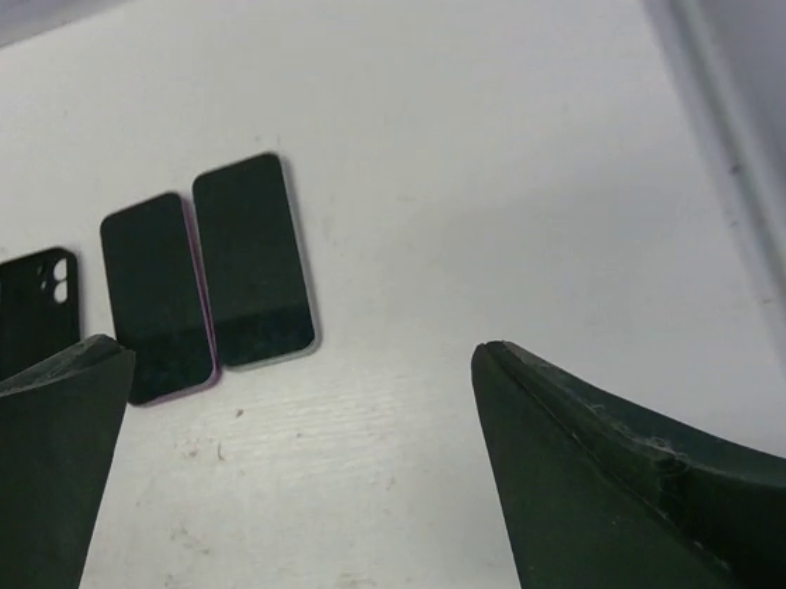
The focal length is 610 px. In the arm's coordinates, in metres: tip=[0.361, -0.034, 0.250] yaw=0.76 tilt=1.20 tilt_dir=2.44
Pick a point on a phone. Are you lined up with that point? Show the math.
Phone: pixel (263, 322)
Going straight down, the gripper lands at: (407, 421)
Offset right in the image ~ -0.091 m
Offset up in the image ~ 0.065 m
Image right, in the arm's axes = (cos(yaw), sin(yaw)) = (cos(0.76), sin(0.76)) = (0.725, 0.689)
Image up, in the arm's axes = (-sin(yaw), cos(yaw)) = (-0.689, 0.725)
Move = offset right * image right + offset up * image up = -0.091 * (0.725, 0.689) + 0.065 * (-0.689, 0.725) = (-0.111, -0.016) m
Target = tip + move = (0.361, -0.034) + (-0.111, -0.016) = (0.250, -0.050) m
Distance to move = sqrt((-0.111)**2 + (-0.016)**2) = 0.112 m
Lined up (within 0.02 m)? 0.112 >= 0.02, so no
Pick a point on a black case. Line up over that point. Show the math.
Black case: pixel (31, 322)
Going straight down, the gripper lands at: (407, 421)
Offset right in the image ~ -0.279 m
Offset up in the image ~ 0.077 m
Image right, in the arm's axes = (cos(yaw), sin(yaw)) = (cos(0.76), sin(0.76)) = (0.725, 0.689)
Image up, in the arm's axes = (-sin(yaw), cos(yaw)) = (-0.689, 0.725)
Move = offset right * image right + offset up * image up = -0.279 * (0.725, 0.689) + 0.077 * (-0.689, 0.725) = (-0.255, -0.136) m
Target = tip + move = (0.361, -0.034) + (-0.255, -0.136) = (0.106, -0.170) m
Distance to move = sqrt((-0.255)**2 + (-0.136)**2) = 0.289 m
Lined up already (within 0.02 m)? 0.289 >= 0.02, so no
